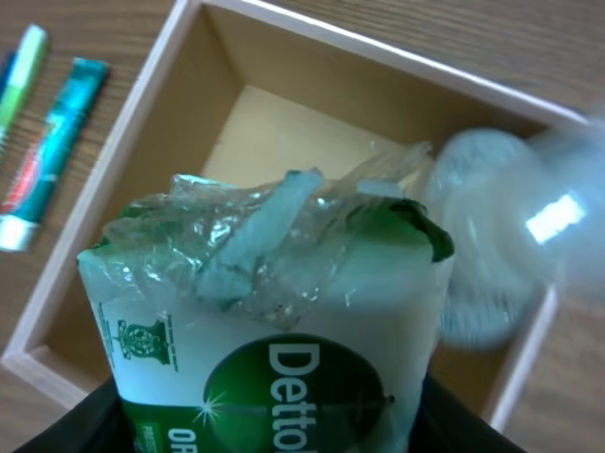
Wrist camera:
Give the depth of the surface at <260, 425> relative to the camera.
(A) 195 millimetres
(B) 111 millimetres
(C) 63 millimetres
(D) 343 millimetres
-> (C) 63 millimetres
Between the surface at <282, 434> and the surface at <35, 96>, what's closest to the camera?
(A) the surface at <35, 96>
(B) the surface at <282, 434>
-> (B) the surface at <282, 434>
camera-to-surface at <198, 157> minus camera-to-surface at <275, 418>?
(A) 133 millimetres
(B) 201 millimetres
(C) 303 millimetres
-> (B) 201 millimetres
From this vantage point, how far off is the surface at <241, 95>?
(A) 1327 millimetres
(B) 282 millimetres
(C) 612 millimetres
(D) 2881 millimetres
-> (B) 282 millimetres
